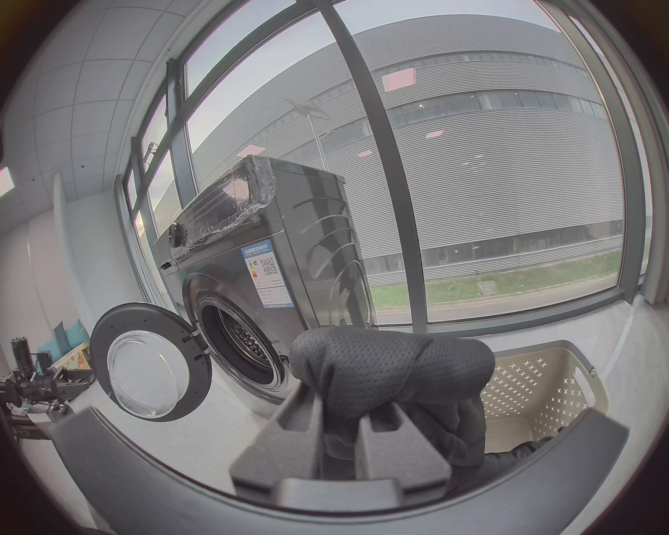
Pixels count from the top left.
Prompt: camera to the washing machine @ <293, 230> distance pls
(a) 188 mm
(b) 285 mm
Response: (b) 285 mm

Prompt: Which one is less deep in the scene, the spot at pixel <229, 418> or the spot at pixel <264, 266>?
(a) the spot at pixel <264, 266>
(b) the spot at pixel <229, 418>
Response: (a) the spot at pixel <264, 266>

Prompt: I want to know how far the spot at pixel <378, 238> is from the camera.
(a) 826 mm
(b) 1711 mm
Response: (a) 826 mm

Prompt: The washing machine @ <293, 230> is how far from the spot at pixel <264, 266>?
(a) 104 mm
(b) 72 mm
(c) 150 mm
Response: (b) 72 mm

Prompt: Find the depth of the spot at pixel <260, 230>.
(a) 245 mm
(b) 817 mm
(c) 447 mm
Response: (a) 245 mm

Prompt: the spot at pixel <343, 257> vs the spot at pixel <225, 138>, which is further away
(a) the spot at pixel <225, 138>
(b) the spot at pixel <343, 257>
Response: (a) the spot at pixel <225, 138>

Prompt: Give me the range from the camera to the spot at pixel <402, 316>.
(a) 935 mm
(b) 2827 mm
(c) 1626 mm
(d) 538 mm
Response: (a) 935 mm

